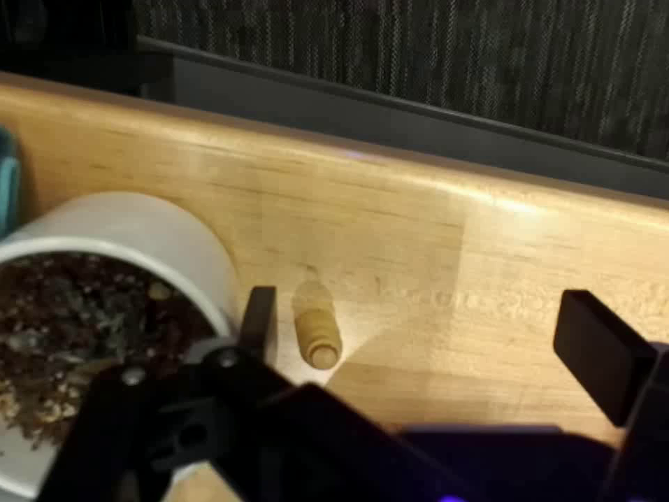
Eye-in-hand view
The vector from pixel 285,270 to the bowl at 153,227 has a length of 5.4 cm.
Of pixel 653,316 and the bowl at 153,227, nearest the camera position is the bowl at 153,227.
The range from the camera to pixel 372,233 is 18.2 cm.
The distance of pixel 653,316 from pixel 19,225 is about 23.9 cm.
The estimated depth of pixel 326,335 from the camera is 17.0 cm.
